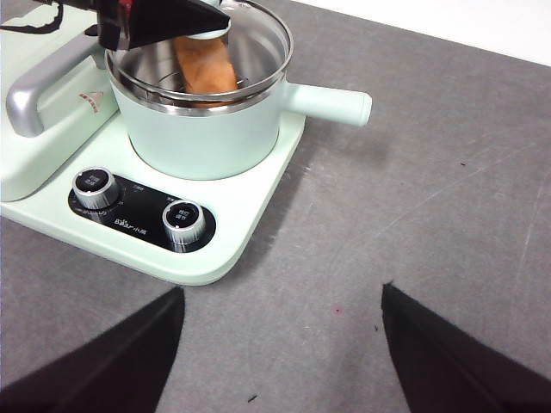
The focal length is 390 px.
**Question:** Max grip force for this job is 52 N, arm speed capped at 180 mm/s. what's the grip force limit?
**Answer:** 52 N

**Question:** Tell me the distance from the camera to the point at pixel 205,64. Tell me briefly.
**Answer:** The point at pixel 205,64 sits about 336 millimeters away.

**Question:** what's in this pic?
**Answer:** A pale green electric cooker with two knobs and a pot holding an orange item sits on a dark grey tabletop, with two dark blurry gripper fingers at the bottom edge.

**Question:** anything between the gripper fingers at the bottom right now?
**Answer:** Nothing, they're open and empty.

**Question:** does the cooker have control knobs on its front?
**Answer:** Yes, it has two knobs on the front panel.

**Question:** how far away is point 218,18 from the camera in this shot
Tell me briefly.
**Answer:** About 308 millimeters.

